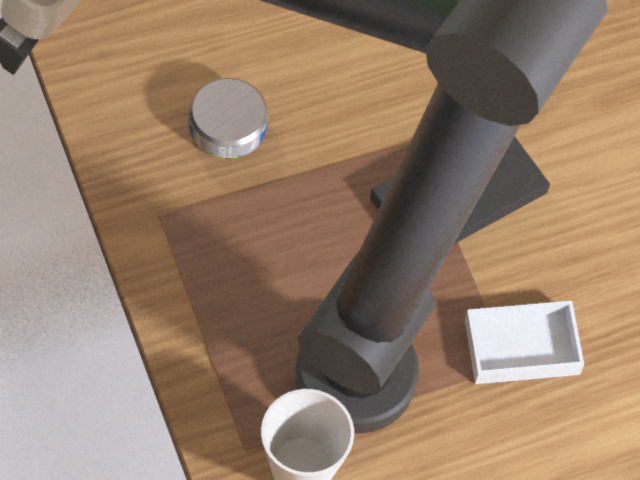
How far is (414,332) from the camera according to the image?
2.176 meters

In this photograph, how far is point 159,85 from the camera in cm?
245.5

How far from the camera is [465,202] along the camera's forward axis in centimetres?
184.4

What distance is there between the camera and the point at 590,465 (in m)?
2.287

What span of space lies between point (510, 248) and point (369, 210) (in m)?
0.155

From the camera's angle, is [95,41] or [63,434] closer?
[95,41]

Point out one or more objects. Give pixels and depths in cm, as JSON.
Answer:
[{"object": "can", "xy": [228, 118], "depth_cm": 240.2}]

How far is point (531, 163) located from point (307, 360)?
342 mm

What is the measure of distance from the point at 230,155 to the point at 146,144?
9.2cm

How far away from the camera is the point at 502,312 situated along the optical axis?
233.4 centimetres

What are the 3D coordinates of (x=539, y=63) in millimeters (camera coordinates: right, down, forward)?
(155, -125, 1592)

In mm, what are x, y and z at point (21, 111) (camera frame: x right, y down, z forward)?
(-444, -191, 3343)

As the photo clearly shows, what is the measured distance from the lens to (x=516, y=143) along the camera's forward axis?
2422 mm

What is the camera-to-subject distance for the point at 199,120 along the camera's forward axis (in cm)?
239.9

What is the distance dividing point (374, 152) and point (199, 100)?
0.198 metres

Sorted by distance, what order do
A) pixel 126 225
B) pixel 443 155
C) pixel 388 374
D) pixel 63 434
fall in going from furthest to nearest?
pixel 63 434
pixel 126 225
pixel 388 374
pixel 443 155

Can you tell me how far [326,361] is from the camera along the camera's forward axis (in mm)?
2180

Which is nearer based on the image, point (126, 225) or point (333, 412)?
point (333, 412)
